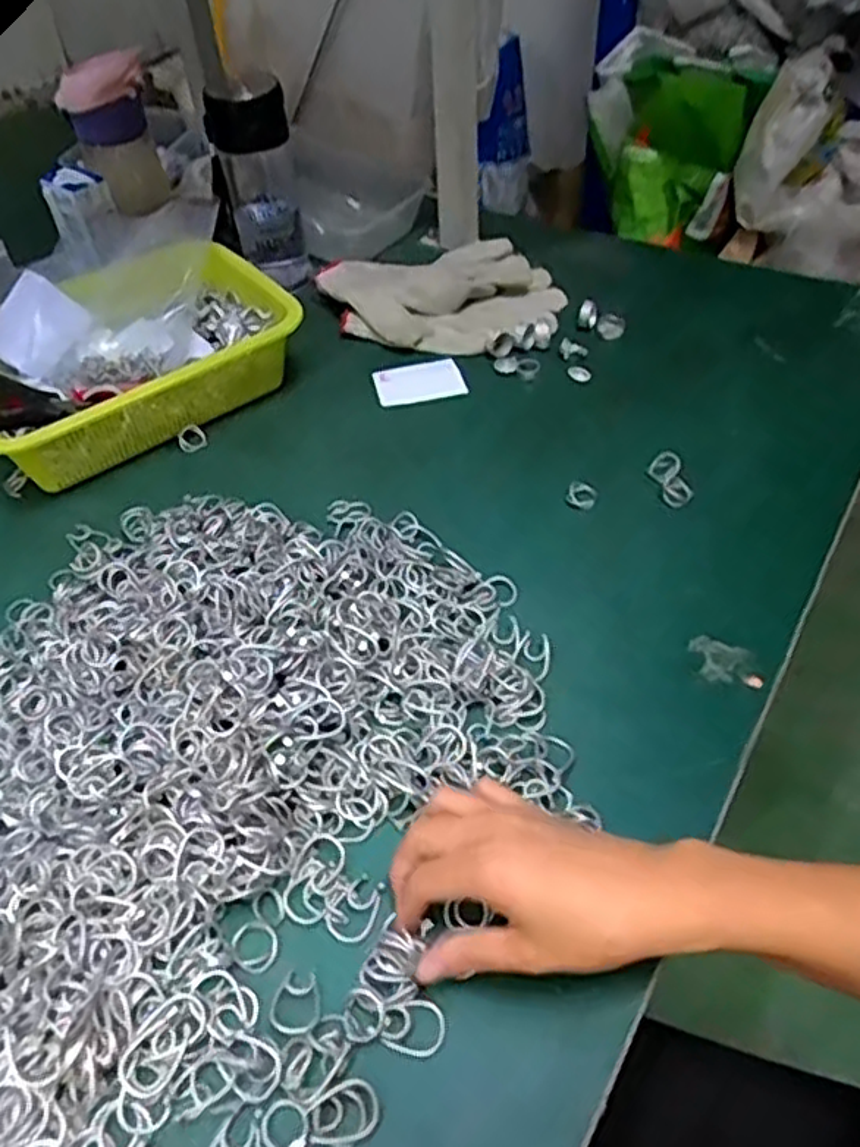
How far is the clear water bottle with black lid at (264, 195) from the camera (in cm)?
78.5
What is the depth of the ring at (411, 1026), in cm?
37.1
